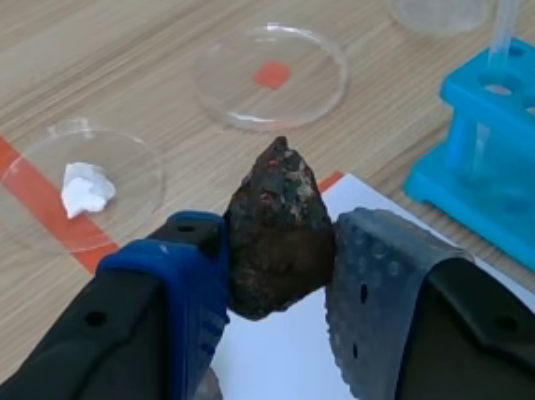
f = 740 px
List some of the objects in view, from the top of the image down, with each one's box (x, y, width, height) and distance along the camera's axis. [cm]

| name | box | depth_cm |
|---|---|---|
| clear petri dish | [191, 22, 157, 109] | 44.3 |
| orange tape strip | [254, 60, 38, 30] | 44.3 |

